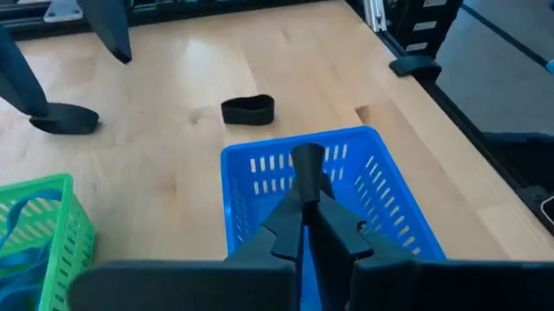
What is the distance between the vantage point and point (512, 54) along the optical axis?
1.63 meters

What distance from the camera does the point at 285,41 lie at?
1.246 feet

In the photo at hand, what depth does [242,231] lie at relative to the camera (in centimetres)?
18.0

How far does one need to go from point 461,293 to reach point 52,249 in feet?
0.64

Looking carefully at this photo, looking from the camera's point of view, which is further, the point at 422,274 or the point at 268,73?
the point at 268,73

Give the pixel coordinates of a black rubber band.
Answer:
(248,110)

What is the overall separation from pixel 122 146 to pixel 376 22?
1.190 ft

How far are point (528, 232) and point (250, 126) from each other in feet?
0.81

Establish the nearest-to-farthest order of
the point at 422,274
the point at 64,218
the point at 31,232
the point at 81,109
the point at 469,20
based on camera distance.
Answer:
the point at 422,274 < the point at 64,218 < the point at 31,232 < the point at 81,109 < the point at 469,20

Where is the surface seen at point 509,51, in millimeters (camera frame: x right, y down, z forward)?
(1370, -637, 1652)

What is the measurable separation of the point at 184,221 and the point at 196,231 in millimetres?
14

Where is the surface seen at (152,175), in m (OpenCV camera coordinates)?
(-0.113, 0.016, 0.250)

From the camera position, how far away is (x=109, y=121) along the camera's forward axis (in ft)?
0.96

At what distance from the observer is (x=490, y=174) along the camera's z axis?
24.5 cm

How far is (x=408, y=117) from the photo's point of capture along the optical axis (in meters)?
0.29

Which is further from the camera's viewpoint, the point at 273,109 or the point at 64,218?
the point at 273,109

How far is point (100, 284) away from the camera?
3.5 centimetres

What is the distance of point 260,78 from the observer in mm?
332
